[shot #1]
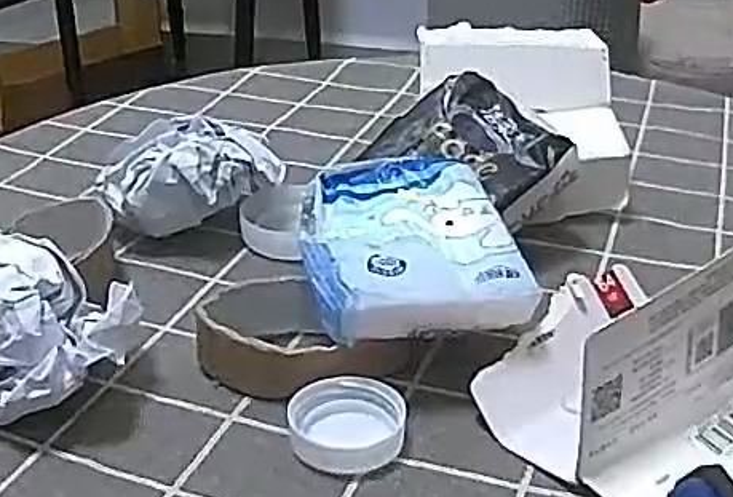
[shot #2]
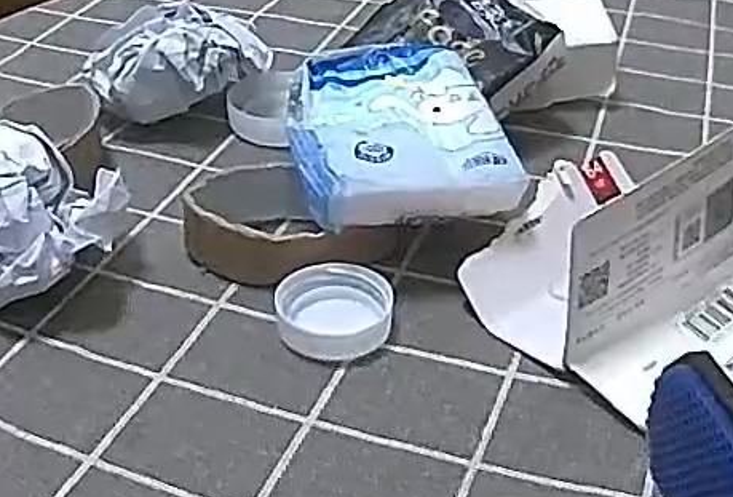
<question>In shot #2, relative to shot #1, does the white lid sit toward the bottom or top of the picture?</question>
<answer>top</answer>
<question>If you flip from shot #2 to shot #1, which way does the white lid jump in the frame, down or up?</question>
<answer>down</answer>
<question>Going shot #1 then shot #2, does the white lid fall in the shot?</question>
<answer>no</answer>
